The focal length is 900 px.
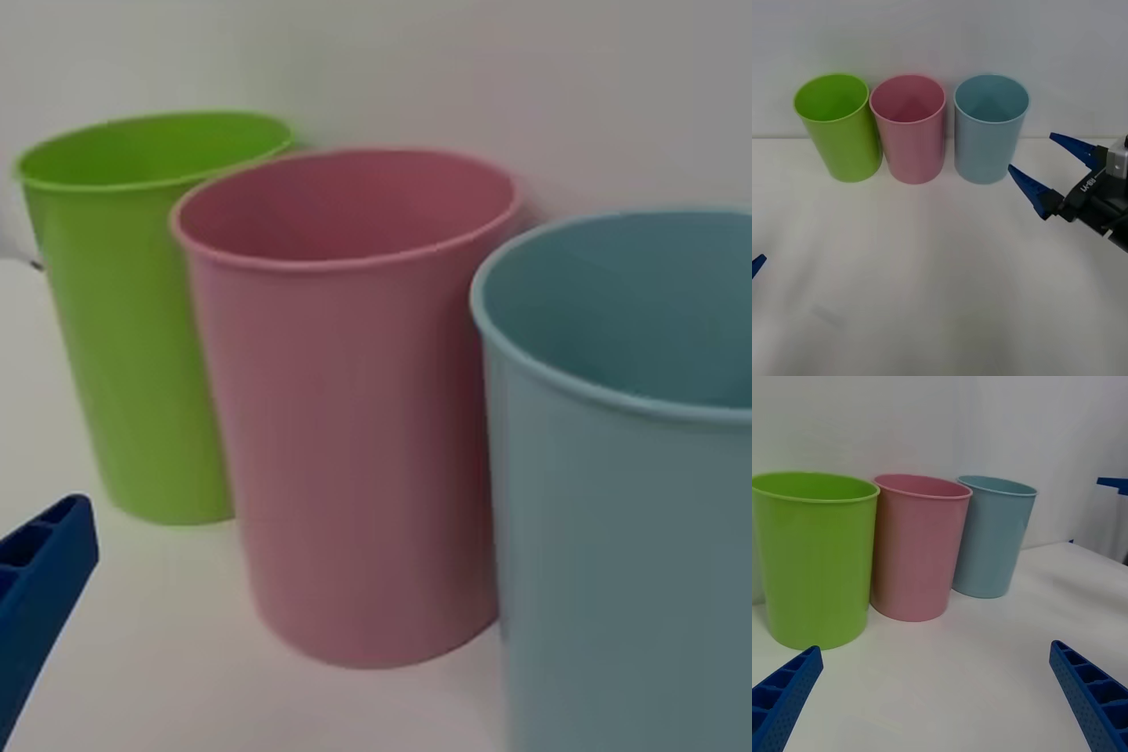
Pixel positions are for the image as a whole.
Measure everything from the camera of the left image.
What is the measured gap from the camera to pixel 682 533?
0.267 metres

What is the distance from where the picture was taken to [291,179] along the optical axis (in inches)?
19.12

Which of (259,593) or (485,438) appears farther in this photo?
(259,593)

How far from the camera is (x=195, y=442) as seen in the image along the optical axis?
545mm

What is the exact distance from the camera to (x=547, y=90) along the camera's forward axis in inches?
16.93

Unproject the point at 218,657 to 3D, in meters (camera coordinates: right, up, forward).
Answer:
(-0.079, -0.141, 0.483)

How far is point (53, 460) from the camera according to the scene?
2.131 feet

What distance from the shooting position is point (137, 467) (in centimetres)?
56.4

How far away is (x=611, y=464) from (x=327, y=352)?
14.4 centimetres

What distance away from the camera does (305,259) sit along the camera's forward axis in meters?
0.504

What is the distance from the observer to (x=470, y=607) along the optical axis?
0.467 metres

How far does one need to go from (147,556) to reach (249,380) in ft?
0.660

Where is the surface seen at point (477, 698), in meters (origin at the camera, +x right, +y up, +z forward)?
(0.048, -0.151, 0.446)

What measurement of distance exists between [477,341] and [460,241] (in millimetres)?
48

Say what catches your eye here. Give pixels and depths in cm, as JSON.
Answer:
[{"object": "light blue bin", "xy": [712, 547], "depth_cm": 26.6}, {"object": "lime green bin", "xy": [143, 309], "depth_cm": 49.9}, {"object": "pink bin", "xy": [355, 400], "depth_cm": 38.6}]

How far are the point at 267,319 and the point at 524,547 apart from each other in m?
0.137

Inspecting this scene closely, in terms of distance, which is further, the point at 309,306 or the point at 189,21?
the point at 189,21

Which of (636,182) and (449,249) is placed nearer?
(449,249)
